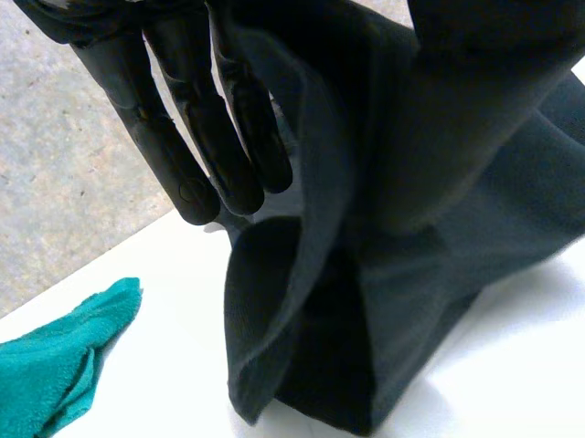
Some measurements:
Input: distance between the spot at pixel (34, 98) and the spot at pixel (102, 267)? [cm] Return JSON.
Output: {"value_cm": 26.2}
Input: Along the camera's viewing axis, how much farther is the spot at pixel (102, 267) than the spot at pixel (404, 422)? [cm] Return JSON.
Output: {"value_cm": 36.9}
Input: What's the distance from my viewpoint to the spot at pixel (197, 388)? [cm] Return JSON.
Output: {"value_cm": 23.2}
Input: Determine whether the spot at pixel (62, 304) or the spot at pixel (137, 235) is closer to the camera. Return JSON.
Output: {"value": "spot at pixel (62, 304)"}
Input: Measure how far the spot at pixel (404, 422) and the spot at pixel (107, 192) are from each other. [cm] Return JSON.
Output: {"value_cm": 56.2}
Input: From this vantage point, how far off is the spot at pixel (107, 192)? [cm] Return JSON.
Output: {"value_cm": 57.9}
